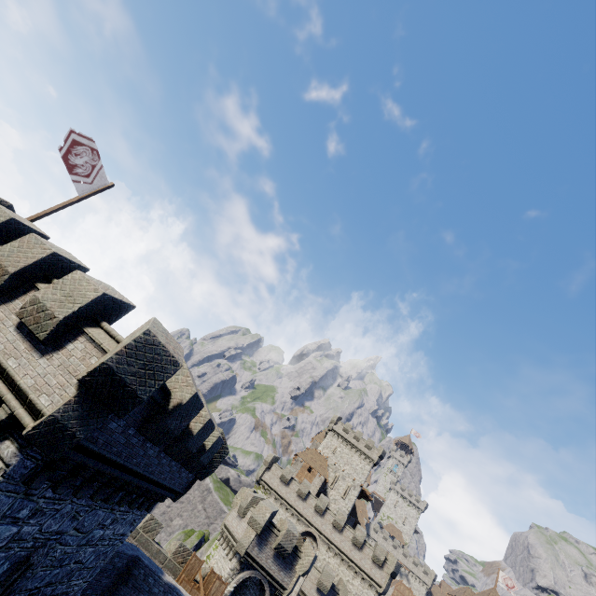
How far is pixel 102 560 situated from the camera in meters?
12.0

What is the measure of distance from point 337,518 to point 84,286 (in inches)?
1793

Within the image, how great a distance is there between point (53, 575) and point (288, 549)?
1969 cm

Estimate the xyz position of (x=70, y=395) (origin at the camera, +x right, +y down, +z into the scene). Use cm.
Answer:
(-522, 225, 681)

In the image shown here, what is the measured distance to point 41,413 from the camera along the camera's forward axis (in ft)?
21.3

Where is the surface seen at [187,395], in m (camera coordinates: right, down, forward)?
(-3.41, 3.01, 9.20)

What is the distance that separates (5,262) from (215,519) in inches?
3161

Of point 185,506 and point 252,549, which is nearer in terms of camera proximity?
point 252,549

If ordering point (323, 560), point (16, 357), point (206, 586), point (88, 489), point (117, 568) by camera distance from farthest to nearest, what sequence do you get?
point (323, 560) > point (206, 586) > point (117, 568) > point (88, 489) > point (16, 357)

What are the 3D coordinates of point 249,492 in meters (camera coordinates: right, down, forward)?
(-4.53, 18.03, 27.61)

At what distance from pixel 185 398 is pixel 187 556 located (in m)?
20.4

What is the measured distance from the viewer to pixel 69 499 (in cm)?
838

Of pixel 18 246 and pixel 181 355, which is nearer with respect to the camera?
pixel 181 355

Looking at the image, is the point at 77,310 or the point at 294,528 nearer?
the point at 77,310

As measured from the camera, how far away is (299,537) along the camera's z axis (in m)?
27.3

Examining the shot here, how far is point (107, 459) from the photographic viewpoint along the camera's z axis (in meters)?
8.06

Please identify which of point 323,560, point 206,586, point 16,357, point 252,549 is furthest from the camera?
point 323,560

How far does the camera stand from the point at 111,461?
8253 mm

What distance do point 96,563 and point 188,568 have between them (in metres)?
12.5

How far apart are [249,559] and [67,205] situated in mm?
27105

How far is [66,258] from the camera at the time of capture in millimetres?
9311

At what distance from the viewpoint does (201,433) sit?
11295 mm

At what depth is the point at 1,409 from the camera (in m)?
6.66
